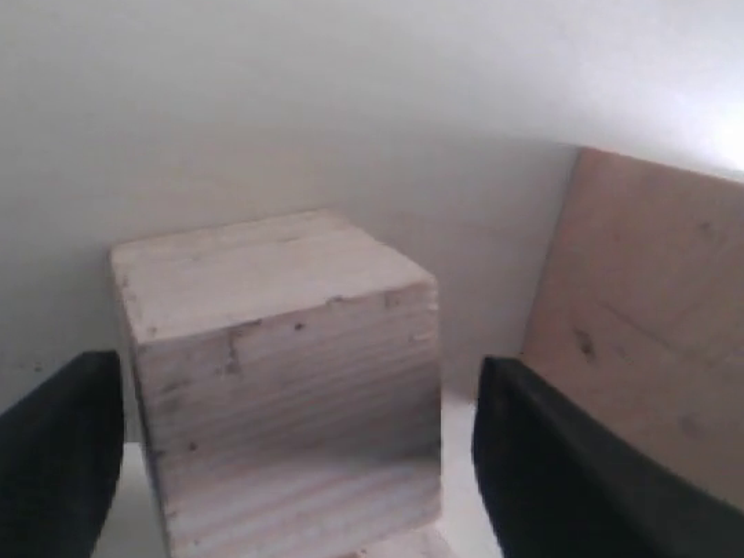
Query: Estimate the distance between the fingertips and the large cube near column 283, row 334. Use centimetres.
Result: That's about 2.0 centimetres.
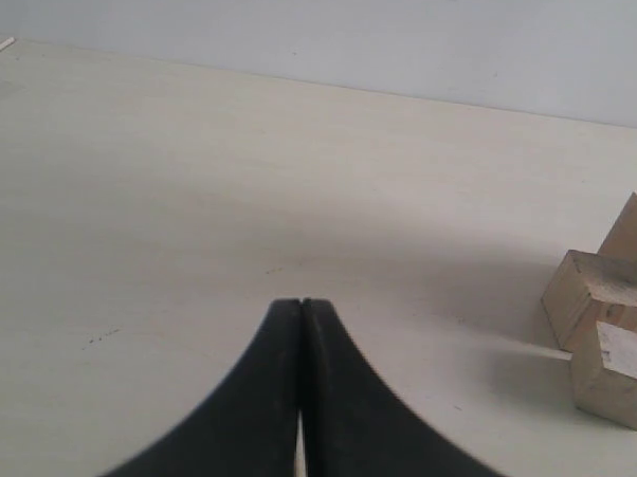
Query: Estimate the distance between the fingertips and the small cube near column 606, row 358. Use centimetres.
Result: That's about 25.7 centimetres.
